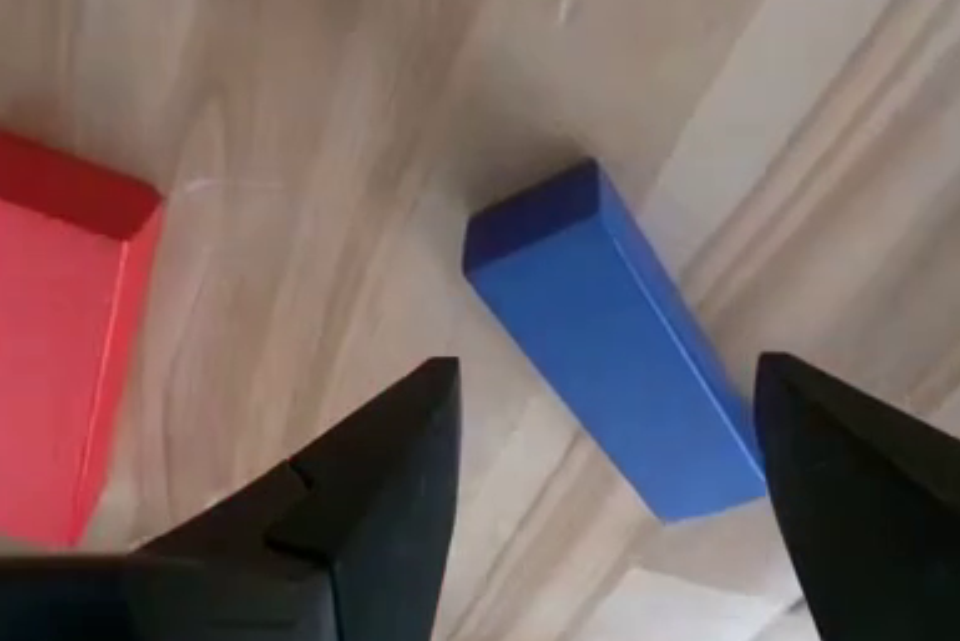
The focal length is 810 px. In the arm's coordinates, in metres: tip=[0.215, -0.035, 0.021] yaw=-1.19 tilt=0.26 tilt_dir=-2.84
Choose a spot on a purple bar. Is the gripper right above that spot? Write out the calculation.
Purple bar: at (617, 372)
Spot straight below the gripper: (612, 298)
Error right in the image ≈ 0.001 m
Error up in the image ≈ -0.016 m
Image right, in the arm's axes = (cos(yaw), sin(yaw)) = (cos(-1.19), sin(-1.19)) = (0.372, -0.928)
Image up, in the arm's axes = (-sin(yaw), cos(yaw)) = (0.928, 0.372)
Move = error right × image right + error up × image up = 0.001 × (0.372, -0.928) + (-0.016) × (0.928, 0.372) = (-0.014, -0.007) m
New position = tip + move = (0.215, -0.035) + (-0.014, -0.007) = (0.201, -0.042) m
Distance to move = √((-0.014)² + (-0.007)²) = 0.016 m
Lined up (within 0.02 m)? 0.016 < 0.02, so yes
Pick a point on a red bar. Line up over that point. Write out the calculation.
Red bar: at (26, 337)
Spot straight below the gripper: (612, 298)
Error right in the image ≈ -0.097 m
Error up in the image ≈ -0.012 m
Image right, in the arm's axes = (cos(yaw), sin(yaw)) = (cos(-1.19), sin(-1.19)) = (0.372, -0.928)
Image up, in the arm's axes = (-sin(yaw), cos(yaw)) = (0.928, 0.372)
Move = error right × image right + error up × image up = -0.097 × (0.372, -0.928) + (-0.012) × (0.928, 0.372) = (-0.047, 0.086) m
New position = tip + move = (0.215, -0.035) + (-0.047, 0.086) = (0.168, 0.051) m
Distance to move = √((-0.047)² + 0.086²) = 0.098 m
Lined up before the move (within 0.02 m)? 0.098 ≥ 0.02, so no
